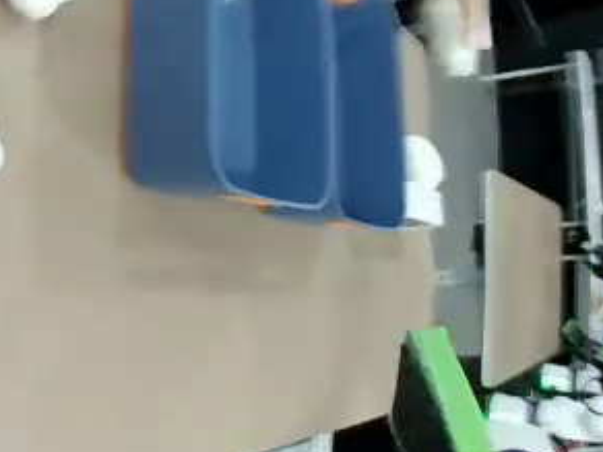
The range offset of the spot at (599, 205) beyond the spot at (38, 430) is 4.31 m.
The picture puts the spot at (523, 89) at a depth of 5.15 m.
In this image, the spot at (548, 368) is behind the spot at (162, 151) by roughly 2.22 m.
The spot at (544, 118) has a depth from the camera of 5.08 m.
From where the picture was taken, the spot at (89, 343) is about 0.55 m away.
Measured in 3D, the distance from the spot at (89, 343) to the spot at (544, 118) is 4.98 m.
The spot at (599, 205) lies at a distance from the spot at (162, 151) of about 4.76 m.
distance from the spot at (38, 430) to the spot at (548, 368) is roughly 2.58 m
